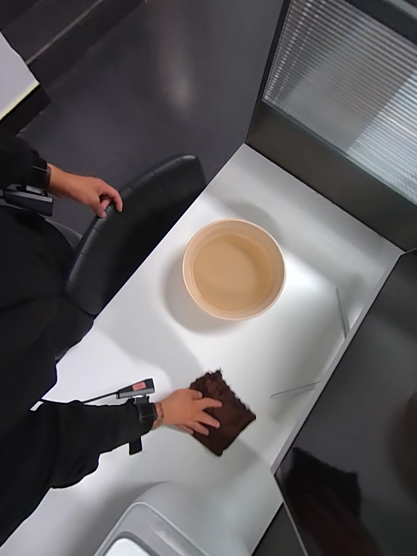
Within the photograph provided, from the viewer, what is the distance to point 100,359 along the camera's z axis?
0.534m

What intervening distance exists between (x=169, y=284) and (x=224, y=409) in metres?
0.332

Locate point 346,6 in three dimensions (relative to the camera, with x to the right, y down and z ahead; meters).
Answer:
(0.201, -0.396, 0.343)

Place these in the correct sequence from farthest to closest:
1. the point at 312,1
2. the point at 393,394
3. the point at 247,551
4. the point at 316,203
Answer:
the point at 316,203
the point at 393,394
the point at 247,551
the point at 312,1

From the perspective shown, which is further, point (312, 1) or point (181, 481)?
point (181, 481)

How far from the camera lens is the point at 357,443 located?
50.4cm

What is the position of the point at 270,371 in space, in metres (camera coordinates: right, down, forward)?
(0.155, 0.238, 0.564)

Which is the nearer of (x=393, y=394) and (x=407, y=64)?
(x=407, y=64)

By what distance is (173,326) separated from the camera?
586mm

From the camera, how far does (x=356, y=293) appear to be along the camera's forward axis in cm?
60.1

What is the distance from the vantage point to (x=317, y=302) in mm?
593

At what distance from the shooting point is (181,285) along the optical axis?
60.3 centimetres

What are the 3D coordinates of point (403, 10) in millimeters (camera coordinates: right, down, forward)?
(267, -365, 321)

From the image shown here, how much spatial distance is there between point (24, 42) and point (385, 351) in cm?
235.6

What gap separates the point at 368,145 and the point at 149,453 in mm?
859

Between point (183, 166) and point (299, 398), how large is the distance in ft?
2.121

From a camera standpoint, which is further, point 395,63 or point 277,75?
point 277,75

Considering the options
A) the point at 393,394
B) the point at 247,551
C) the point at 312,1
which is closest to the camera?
the point at 312,1

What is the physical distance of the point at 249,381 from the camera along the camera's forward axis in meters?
0.554

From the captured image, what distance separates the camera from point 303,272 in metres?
0.592

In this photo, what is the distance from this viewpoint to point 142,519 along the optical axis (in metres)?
0.364

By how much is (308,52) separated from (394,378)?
2.347 feet

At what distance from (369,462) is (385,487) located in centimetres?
6.0
